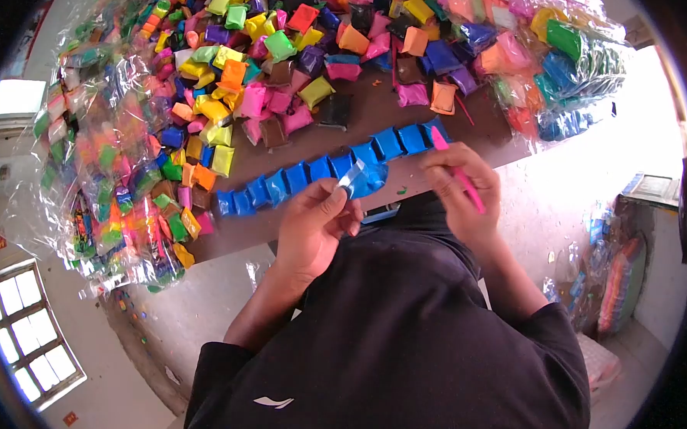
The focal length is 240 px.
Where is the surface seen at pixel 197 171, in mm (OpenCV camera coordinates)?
(-323, -94, 448)

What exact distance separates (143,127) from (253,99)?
29.0 centimetres

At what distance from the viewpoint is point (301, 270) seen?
28.7cm

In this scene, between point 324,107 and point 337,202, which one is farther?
point 324,107

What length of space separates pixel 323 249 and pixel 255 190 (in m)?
0.210

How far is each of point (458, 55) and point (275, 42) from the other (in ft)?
1.100

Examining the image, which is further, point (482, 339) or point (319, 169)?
point (319, 169)

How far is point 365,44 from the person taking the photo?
34.8 centimetres

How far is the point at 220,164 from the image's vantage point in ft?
1.452

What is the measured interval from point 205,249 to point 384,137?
0.468 metres

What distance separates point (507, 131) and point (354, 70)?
0.322 m

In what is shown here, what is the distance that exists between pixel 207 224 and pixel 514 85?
68.2 cm

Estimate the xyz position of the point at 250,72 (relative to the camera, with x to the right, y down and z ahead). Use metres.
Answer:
(-0.181, -0.277, 0.375)

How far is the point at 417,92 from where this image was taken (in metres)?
0.361

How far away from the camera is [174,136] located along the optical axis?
413mm

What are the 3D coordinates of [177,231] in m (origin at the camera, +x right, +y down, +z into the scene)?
(-0.399, 0.042, 0.466)

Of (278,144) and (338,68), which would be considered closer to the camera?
(338,68)

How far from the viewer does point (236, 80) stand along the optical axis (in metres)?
0.366

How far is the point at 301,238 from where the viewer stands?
0.266 m

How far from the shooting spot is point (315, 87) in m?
0.387

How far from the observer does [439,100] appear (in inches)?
14.25
